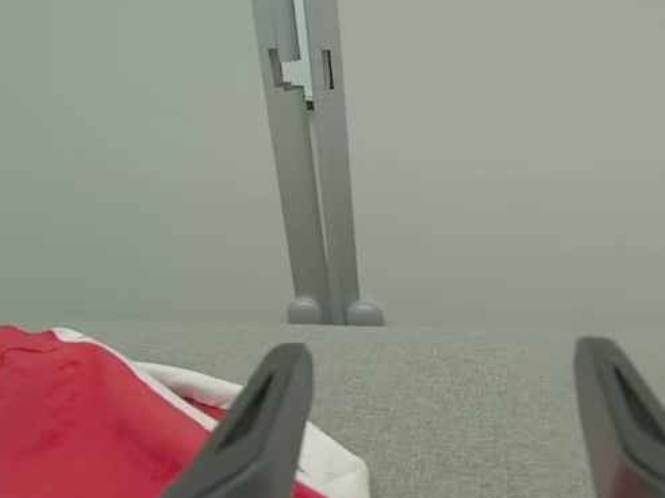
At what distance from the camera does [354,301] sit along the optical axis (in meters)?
0.74

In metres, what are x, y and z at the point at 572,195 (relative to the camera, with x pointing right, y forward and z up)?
(0.236, 0.638, 0.053)

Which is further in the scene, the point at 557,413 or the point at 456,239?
the point at 456,239

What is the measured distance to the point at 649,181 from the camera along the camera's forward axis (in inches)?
24.26

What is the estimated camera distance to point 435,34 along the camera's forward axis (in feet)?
2.01

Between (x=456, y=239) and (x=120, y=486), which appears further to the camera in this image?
(x=456, y=239)

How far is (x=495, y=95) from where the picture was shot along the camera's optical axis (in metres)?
0.62

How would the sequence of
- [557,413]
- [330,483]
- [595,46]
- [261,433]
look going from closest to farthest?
[261,433]
[330,483]
[557,413]
[595,46]

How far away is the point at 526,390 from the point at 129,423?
0.20 meters

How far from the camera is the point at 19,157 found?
772 millimetres

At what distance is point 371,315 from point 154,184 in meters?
0.27

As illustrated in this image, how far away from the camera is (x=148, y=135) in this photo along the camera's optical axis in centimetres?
72.9

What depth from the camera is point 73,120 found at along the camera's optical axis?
0.74 m

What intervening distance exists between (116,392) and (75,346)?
0.144ft

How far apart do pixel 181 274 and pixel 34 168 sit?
19.0cm

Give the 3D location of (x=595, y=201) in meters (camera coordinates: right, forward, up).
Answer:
(0.259, 0.636, 0.047)

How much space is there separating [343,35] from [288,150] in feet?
0.42

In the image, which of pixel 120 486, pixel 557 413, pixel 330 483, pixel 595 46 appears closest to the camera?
pixel 330 483

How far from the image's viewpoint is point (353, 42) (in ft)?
2.08

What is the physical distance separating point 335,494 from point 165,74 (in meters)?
0.55

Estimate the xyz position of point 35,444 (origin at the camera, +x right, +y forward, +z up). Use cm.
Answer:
(-13.1, 30.7, -8.8)

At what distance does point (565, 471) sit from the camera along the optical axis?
0.903 ft

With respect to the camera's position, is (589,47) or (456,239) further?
(456,239)
